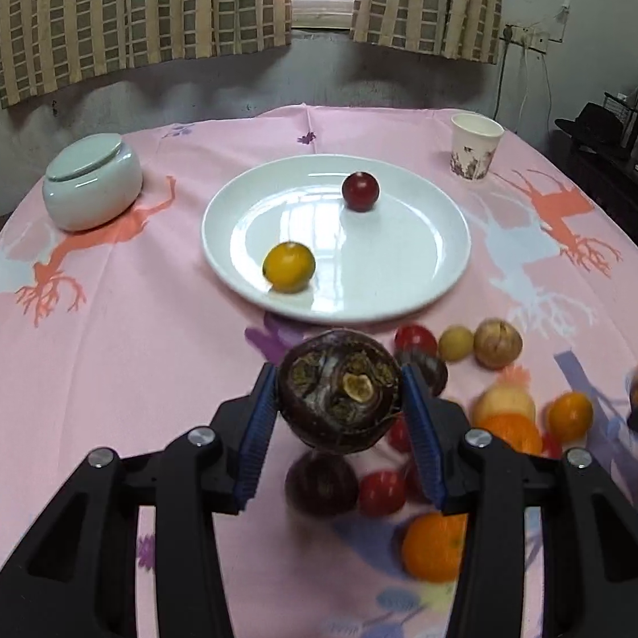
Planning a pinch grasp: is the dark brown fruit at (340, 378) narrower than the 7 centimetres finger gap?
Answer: yes
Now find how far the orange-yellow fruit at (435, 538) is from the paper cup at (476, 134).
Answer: About 41.5 centimetres apart.
